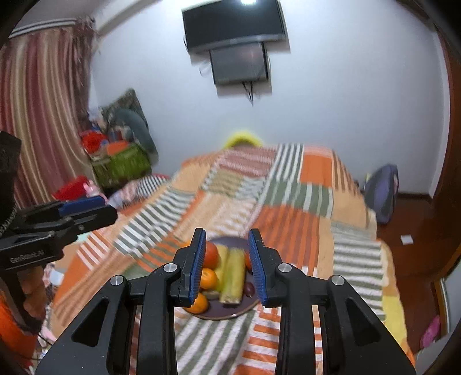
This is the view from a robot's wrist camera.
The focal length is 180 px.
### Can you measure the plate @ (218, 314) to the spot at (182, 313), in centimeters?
6.4

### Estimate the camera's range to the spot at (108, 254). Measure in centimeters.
38.0

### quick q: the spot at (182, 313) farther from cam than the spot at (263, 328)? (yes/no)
Yes

